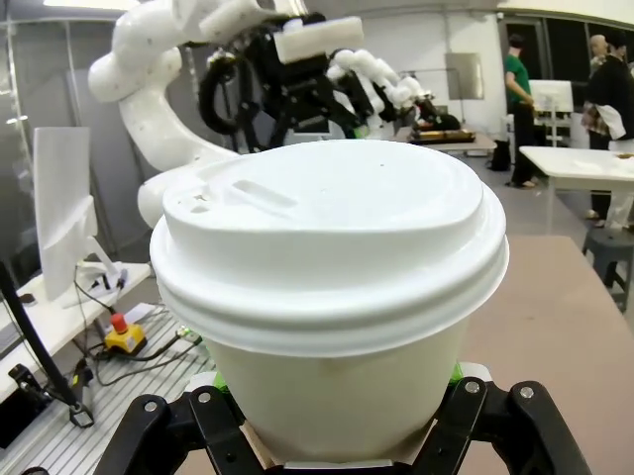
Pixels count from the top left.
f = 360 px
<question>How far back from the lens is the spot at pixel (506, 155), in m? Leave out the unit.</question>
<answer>4.186</answer>
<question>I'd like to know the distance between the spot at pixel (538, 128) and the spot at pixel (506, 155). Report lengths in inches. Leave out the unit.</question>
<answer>24.8</answer>
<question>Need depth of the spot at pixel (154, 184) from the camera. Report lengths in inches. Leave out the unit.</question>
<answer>23.5</answer>
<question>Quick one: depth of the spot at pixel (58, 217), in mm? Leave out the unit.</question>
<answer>709</answer>
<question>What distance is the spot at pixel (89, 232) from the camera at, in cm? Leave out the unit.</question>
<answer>93.6</answer>
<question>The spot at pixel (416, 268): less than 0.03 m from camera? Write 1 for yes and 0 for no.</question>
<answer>0</answer>
